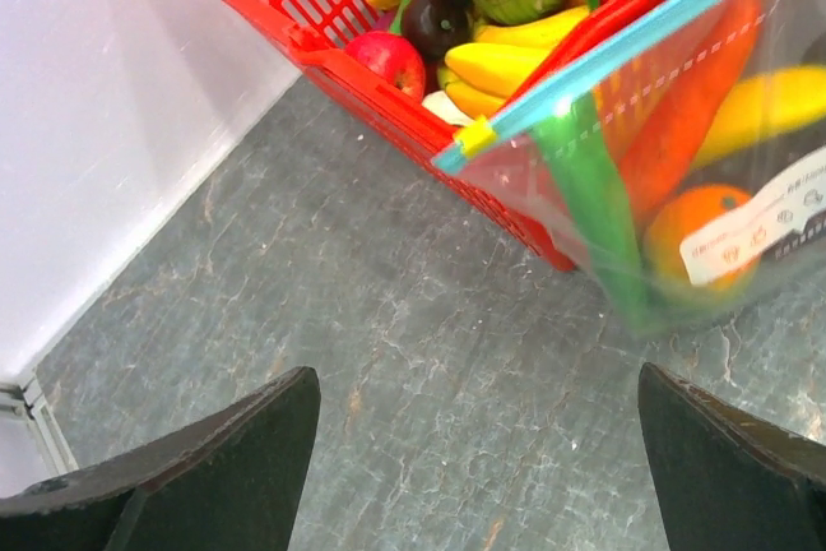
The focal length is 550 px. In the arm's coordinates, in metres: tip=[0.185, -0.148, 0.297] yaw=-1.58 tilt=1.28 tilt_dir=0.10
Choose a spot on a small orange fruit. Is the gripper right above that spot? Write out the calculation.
Small orange fruit: at (706, 203)
Going straight down, the gripper lands at: (613, 471)
Error right in the picture ~ 0.077 m
Error up in the picture ~ 0.112 m
Picture right, in the arm's axes = (cos(yaw), sin(yaw)) = (cos(-1.58), sin(-1.58)) = (-0.009, -1.000)
Picture up, in the arm's axes = (-sin(yaw), cos(yaw)) = (1.000, -0.009)
Move = error right * picture right + error up * picture up = 0.077 * (-0.009, -1.000) + 0.112 * (1.000, -0.009) = (0.111, -0.078) m
Goal = tip + move = (0.185, -0.148) + (0.111, -0.078) = (0.296, -0.226) m
Length of the move = sqrt(0.111**2 + (-0.078)**2) = 0.136 m
Lined up (within 0.02 m)? 0.136 >= 0.02, so no
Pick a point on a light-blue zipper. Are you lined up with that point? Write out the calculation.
Light-blue zipper: at (578, 77)
Going straight down, the gripper lands at: (613, 471)
Error right in the picture ~ 0.031 m (measured in the arm's xy plane; from this camera angle, the point appears left of the landing spot)
Error up in the picture ~ 0.112 m
Picture right, in the arm's axes = (cos(yaw), sin(yaw)) = (cos(-1.58), sin(-1.58)) = (-0.009, -1.000)
Picture up, in the arm's axes = (-sin(yaw), cos(yaw)) = (1.000, -0.009)
Move = error right * picture right + error up * picture up = 0.031 * (-0.009, -1.000) + 0.112 * (1.000, -0.009) = (0.112, -0.032) m
Goal = tip + move = (0.185, -0.148) + (0.112, -0.032) = (0.297, -0.180) m
Length of the move = sqrt(0.112**2 + (-0.032)**2) = 0.116 m
Lined up (within 0.02 m)? 0.116 >= 0.02, so no
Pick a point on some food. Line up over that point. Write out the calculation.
Food: at (379, 50)
Going straight down, the gripper lands at: (613, 471)
Error right in the picture ~ -0.152 m
Error up in the picture ~ 0.343 m
Picture right, in the arm's axes = (cos(yaw), sin(yaw)) = (cos(-1.58), sin(-1.58)) = (-0.009, -1.000)
Picture up, in the arm's axes = (-sin(yaw), cos(yaw)) = (1.000, -0.009)
Move = error right * picture right + error up * picture up = -0.152 * (-0.009, -1.000) + 0.343 * (1.000, -0.009) = (0.344, 0.149) m
Goal = tip + move = (0.185, -0.148) + (0.344, 0.149) = (0.529, 0.001) m
Length of the move = sqrt(0.344**2 + 0.149**2) = 0.375 m
Already lined up (within 0.02 m)? 0.375 >= 0.02, so no
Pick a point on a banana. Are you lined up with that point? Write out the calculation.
Banana: at (492, 66)
Going straight down, the gripper lands at: (613, 471)
Error right in the picture ~ -0.040 m
Error up in the picture ~ 0.257 m
Picture right, in the arm's axes = (cos(yaw), sin(yaw)) = (cos(-1.58), sin(-1.58)) = (-0.009, -1.000)
Picture up, in the arm's axes = (-sin(yaw), cos(yaw)) = (1.000, -0.009)
Move = error right * picture right + error up * picture up = -0.040 * (-0.009, -1.000) + 0.257 * (1.000, -0.009) = (0.257, 0.038) m
Goal = tip + move = (0.185, -0.148) + (0.257, 0.038) = (0.442, -0.110) m
Length of the move = sqrt(0.257**2 + 0.038**2) = 0.260 m
Lined up (within 0.02 m)? 0.260 >= 0.02, so no
